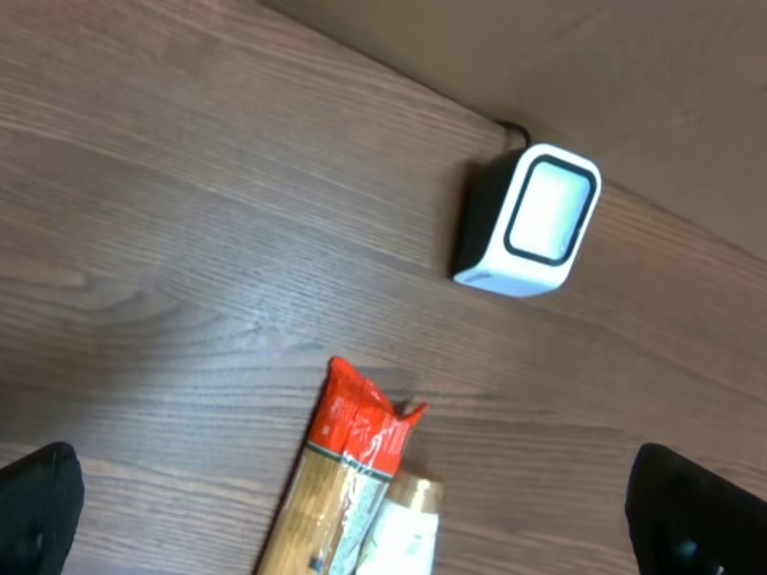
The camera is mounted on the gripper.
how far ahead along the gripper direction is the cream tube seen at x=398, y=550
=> Around 20.1 cm.
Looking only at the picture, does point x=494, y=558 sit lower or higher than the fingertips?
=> Lower.
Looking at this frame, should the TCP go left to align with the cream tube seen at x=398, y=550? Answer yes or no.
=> No.
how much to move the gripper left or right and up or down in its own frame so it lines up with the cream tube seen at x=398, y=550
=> Right: 4.2 cm / down: 28.7 cm.
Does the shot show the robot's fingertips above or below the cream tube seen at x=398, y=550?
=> Above.
